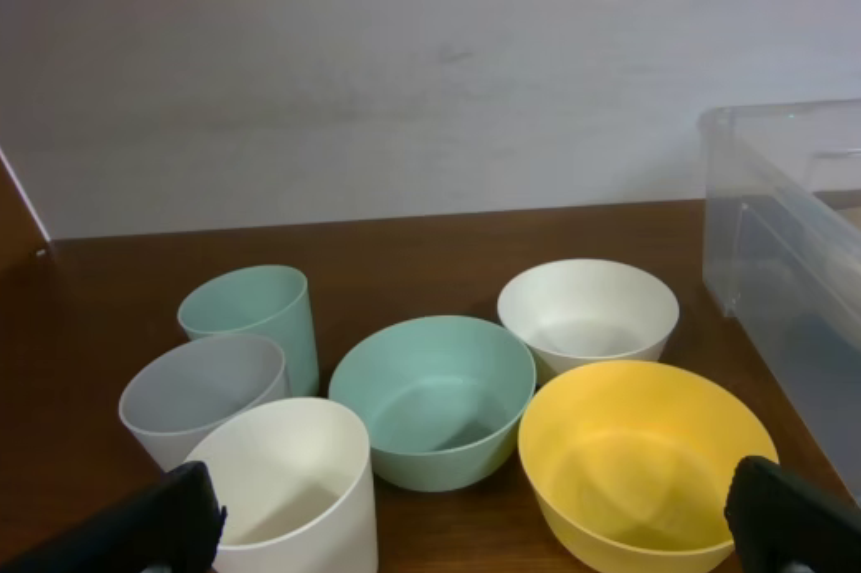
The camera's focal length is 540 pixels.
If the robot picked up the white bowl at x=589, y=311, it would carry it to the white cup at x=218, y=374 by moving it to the left in the frame.
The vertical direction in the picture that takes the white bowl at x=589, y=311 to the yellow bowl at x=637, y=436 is down.
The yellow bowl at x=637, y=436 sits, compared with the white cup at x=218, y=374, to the right in the photo.
